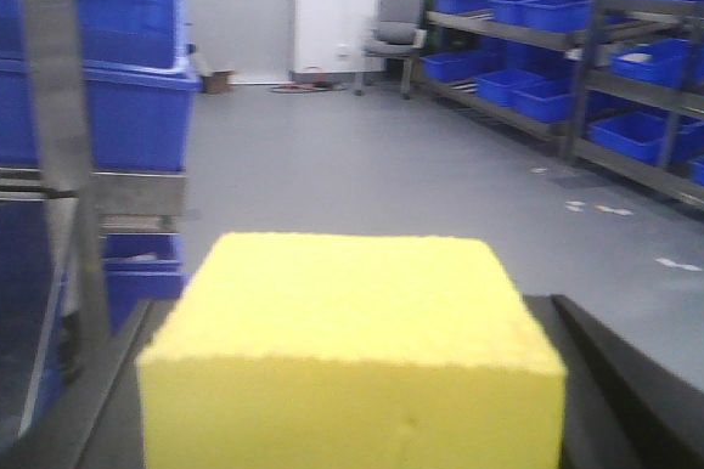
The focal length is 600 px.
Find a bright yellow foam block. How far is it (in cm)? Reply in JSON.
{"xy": [345, 305], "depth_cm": 8.2}
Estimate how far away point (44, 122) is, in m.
0.750
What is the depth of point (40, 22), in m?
0.707
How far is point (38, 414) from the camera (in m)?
0.447
